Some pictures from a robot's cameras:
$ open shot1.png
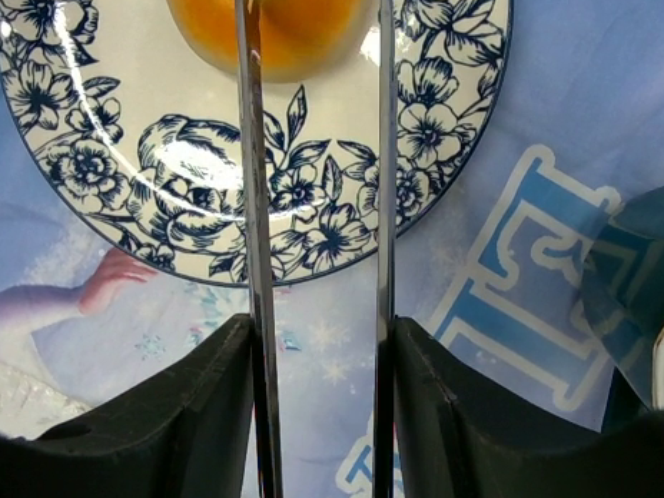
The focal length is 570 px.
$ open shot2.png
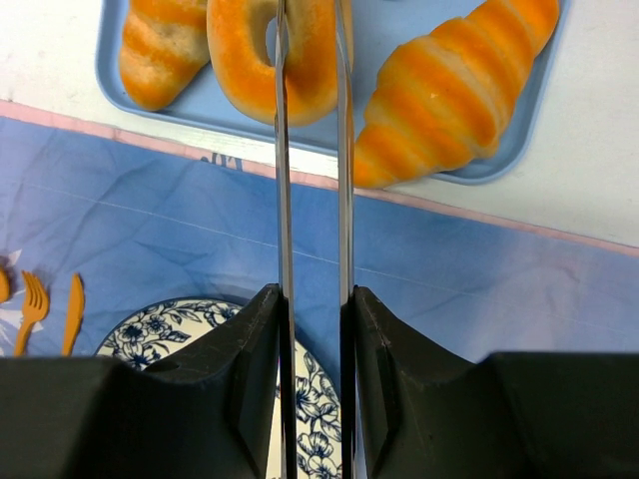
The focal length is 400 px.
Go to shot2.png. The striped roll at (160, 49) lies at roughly 25.0 cm from the camera.
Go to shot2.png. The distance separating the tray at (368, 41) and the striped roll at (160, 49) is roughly 13.5 cm.
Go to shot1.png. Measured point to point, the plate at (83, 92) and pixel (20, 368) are 15.2 cm apart.
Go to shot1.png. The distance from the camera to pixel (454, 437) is 8.2 cm.
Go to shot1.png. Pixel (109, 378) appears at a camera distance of 28.9 cm.
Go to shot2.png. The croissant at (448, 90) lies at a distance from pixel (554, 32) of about 9.2 cm.
